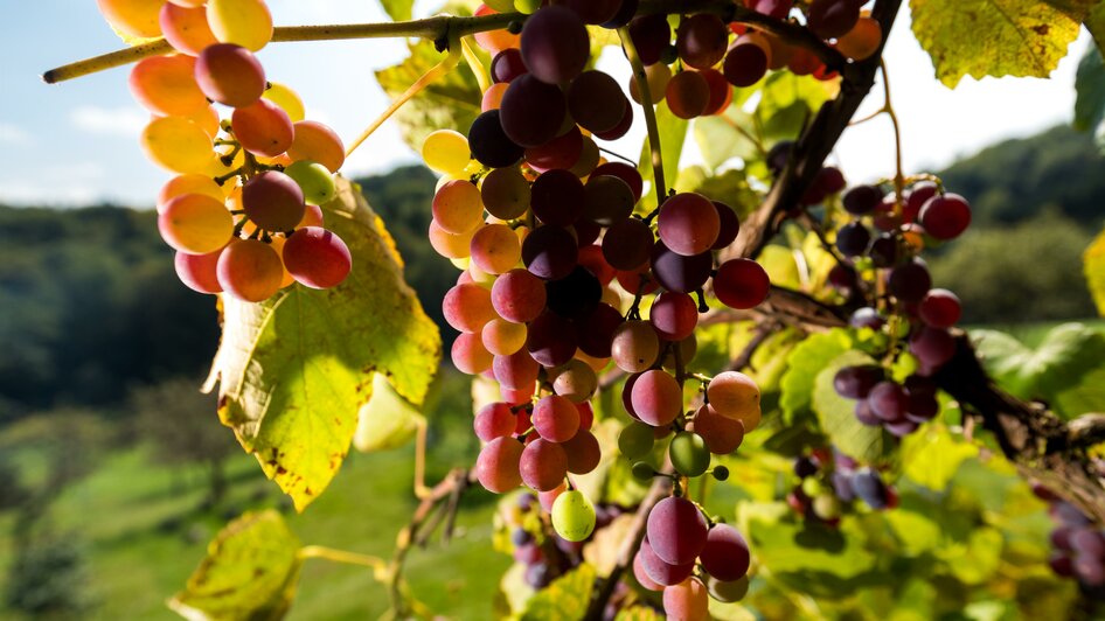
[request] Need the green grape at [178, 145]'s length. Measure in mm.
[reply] 17 mm.
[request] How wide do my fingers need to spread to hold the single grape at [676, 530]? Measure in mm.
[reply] 15 mm.
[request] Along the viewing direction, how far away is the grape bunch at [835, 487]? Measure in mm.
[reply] 410 mm.
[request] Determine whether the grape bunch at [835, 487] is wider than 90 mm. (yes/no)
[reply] No.
